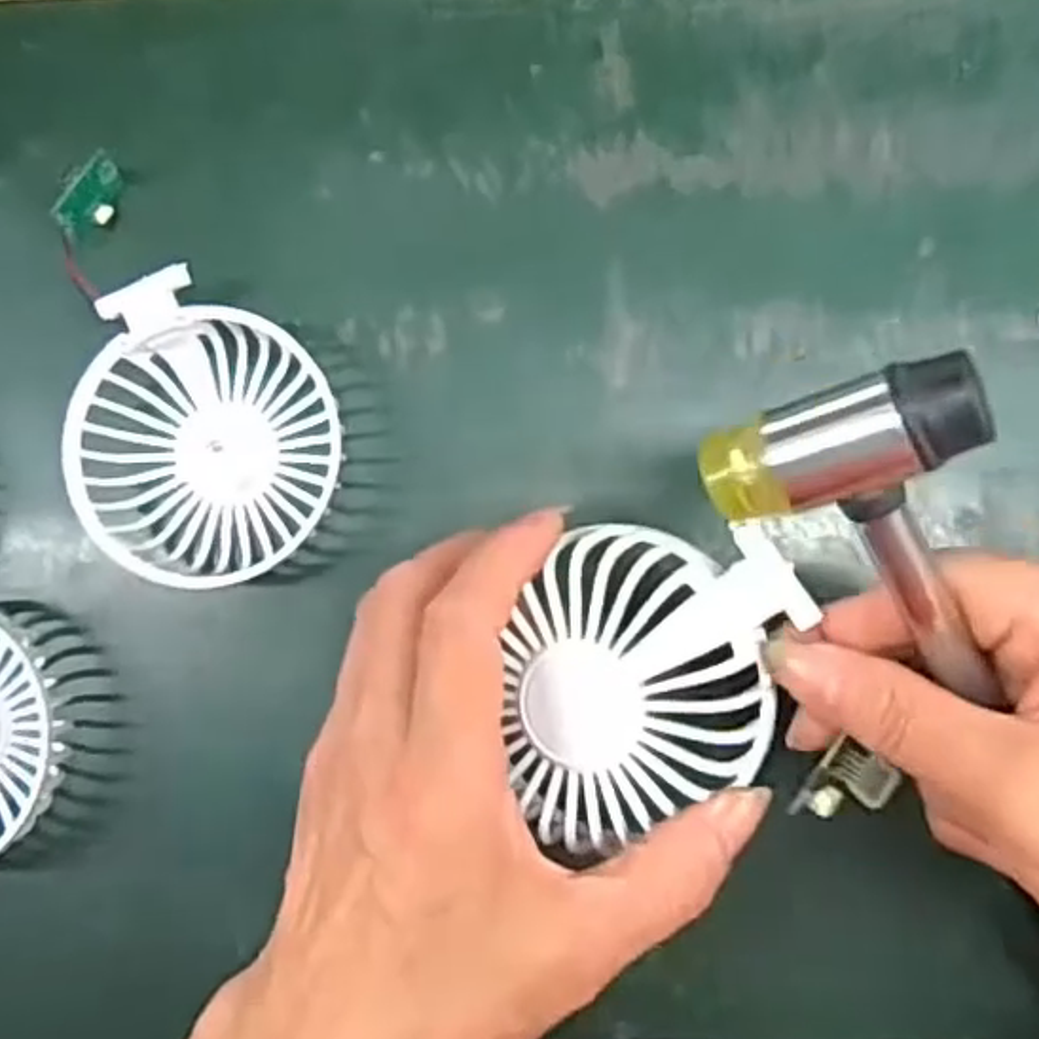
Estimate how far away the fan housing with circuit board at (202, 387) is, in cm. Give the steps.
Edge pixels: (117, 167), (128, 575)
Physical size: about 13.8 cm
Apparent size = sqrt((128 - 117)^2 + (575 - 167)^2) = 408 px
Focal length: about 1090 px
Distance = focal length * physical size / apparent size = 1090 * 13.8 / 408 = 36.9 cm
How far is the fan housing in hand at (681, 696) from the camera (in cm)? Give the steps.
Edge pixels: (605, 522), (605, 861)
Physical size: about 8.8 cm
Apparent size = 861 - 522 = 339 px
Distance = focal length * physical size / apparent size = 1090 * 8.8 / 339 = 28.3 cm
